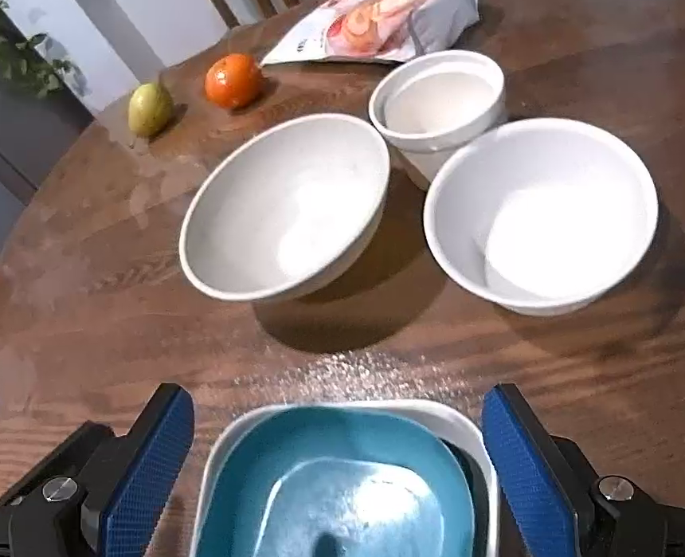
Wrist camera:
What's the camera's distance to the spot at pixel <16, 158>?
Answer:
1148 millimeters
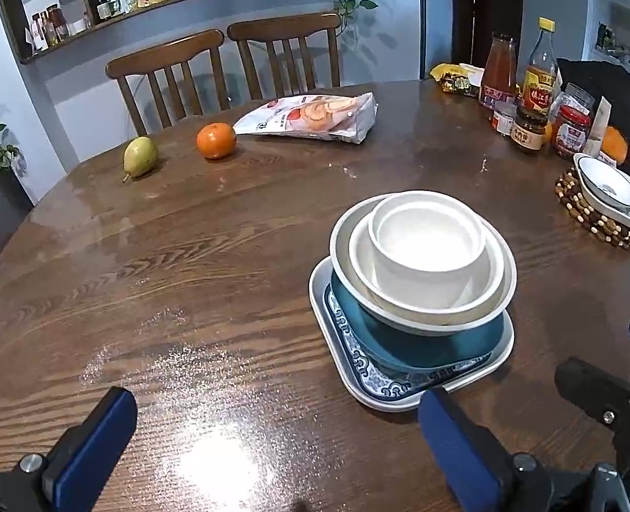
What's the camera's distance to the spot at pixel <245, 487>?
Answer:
186 millimeters
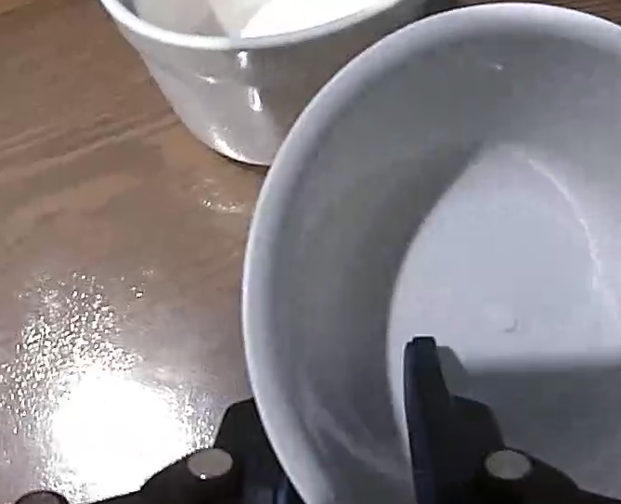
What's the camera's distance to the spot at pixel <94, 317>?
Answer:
148 millimeters
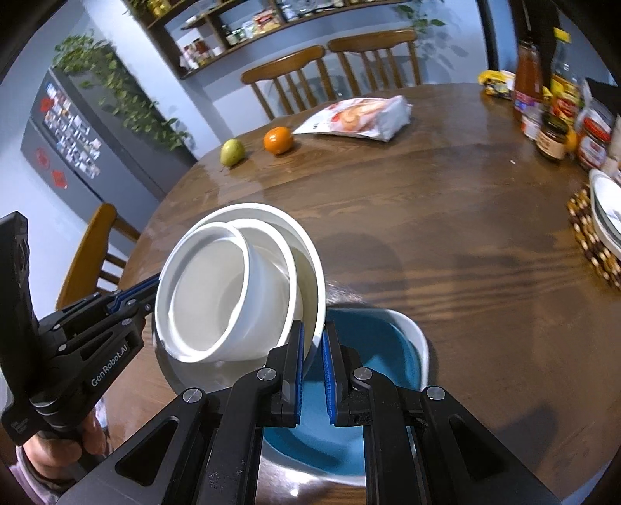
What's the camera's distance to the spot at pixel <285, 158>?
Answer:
432 millimeters
